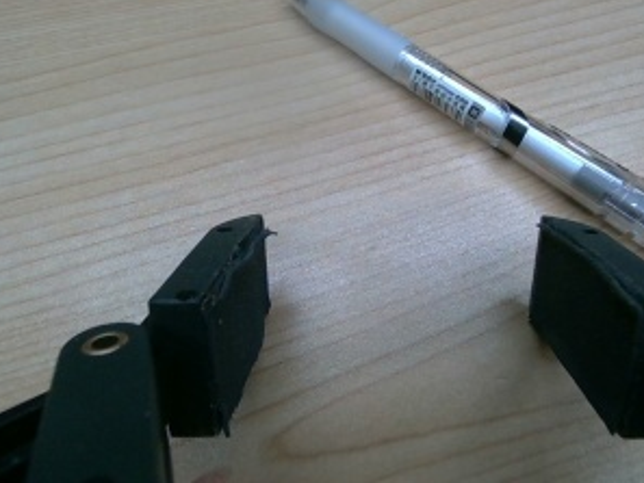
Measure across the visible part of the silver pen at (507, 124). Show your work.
Real size ≈ 1.2 cm
Edges: (493, 147), (518, 109)
Apparent size = √((518 − 493)² + (147 − 109)²) = 45 px
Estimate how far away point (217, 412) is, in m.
0.068
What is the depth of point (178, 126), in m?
0.134
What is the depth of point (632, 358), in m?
0.065
